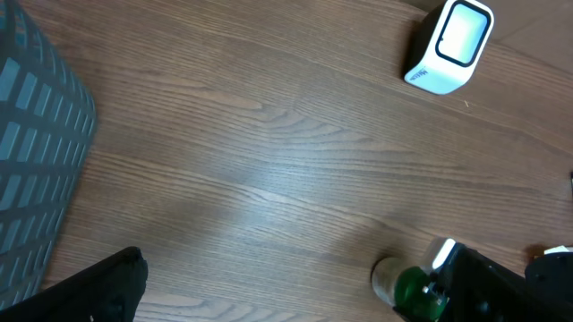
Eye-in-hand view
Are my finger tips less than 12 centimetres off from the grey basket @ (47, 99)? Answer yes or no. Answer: no
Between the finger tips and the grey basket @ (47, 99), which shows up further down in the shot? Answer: the finger tips
